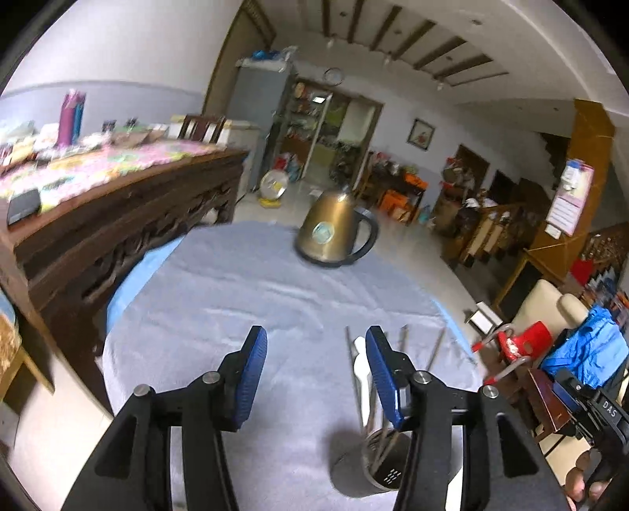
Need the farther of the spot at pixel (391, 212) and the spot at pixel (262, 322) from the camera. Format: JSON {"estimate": "spot at pixel (391, 212)"}
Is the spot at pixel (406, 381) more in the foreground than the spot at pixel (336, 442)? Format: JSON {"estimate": true}
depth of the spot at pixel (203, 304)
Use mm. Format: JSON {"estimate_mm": 419}
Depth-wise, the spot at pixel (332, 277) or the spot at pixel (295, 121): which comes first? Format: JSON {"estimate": "spot at pixel (332, 277)"}
